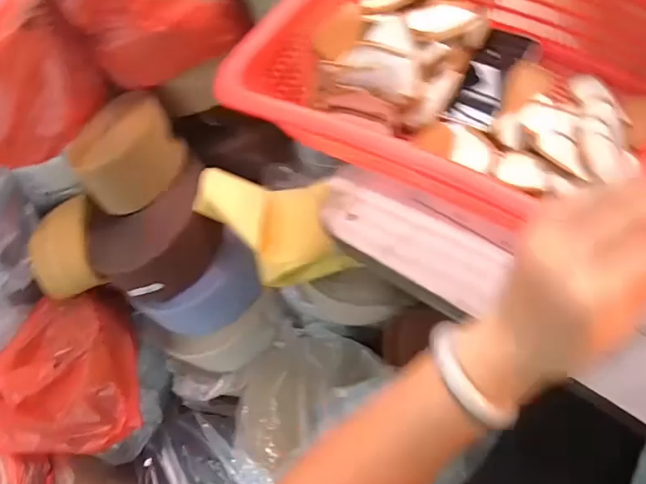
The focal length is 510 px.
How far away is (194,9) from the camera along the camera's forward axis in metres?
0.640

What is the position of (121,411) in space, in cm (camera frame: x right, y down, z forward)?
(-37.3, 27.6, 83.0)

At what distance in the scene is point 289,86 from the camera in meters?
0.510

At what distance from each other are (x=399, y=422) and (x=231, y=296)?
53.7cm

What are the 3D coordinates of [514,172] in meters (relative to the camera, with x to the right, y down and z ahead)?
(0.170, -0.068, 0.444)

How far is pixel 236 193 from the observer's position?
67.6 centimetres

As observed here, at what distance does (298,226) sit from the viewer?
666 millimetres

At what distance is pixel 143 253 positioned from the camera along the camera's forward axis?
2.471 ft

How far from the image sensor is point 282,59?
0.498 metres

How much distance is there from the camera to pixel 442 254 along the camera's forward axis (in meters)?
0.446

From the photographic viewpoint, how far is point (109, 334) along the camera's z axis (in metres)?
0.843

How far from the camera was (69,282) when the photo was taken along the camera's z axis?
79.0cm

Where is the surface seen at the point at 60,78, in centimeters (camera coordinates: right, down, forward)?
(-42.2, -26.7, 70.0)
